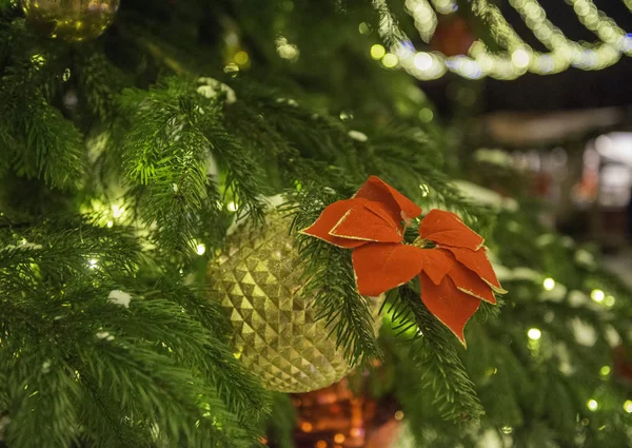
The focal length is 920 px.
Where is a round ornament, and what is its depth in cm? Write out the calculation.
Position in the image: (276, 311)
Edges: (236, 231), (314, 389)
Span in pixels = √((314 − 236)² + (389 − 231)²) = 176 px
Actual span ≈ 17.0 cm
Distance = focal length × actual span ÷ span in pixels = 920 × 17.0 ÷ 176 = 88.9 cm
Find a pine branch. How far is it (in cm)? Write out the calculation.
Position in the image: (437, 359)
Edges: (399, 288), (472, 423)
Span in pixels = √((472 − 399)² + (423 − 288)²) = 153 px
Actual span ≈ 13.8 cm
Distance = focal length × actual span ÷ span in pixels = 920 × 13.8 ÷ 153 = 83.0 cm
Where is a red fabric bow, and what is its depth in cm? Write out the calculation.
Position in the image: (405, 260)
Edges: (329, 206), (495, 300)
Span in pixels = √((495 − 329)² + (300 − 206)²) = 191 px
Actual span ≈ 16.8 cm
Distance = focal length × actual span ÷ span in pixels = 920 × 16.8 ÷ 191 = 80.9 cm
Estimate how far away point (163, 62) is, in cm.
112.6
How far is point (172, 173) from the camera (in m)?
0.849
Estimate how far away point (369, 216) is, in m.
0.821
